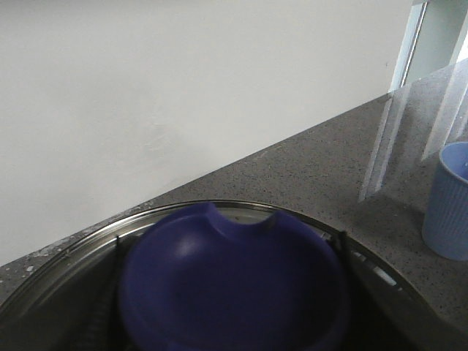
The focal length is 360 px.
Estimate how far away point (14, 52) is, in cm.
29.3
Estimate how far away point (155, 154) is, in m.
0.430
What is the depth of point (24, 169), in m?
0.341
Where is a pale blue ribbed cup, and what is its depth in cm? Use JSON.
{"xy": [446, 219], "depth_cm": 35.2}
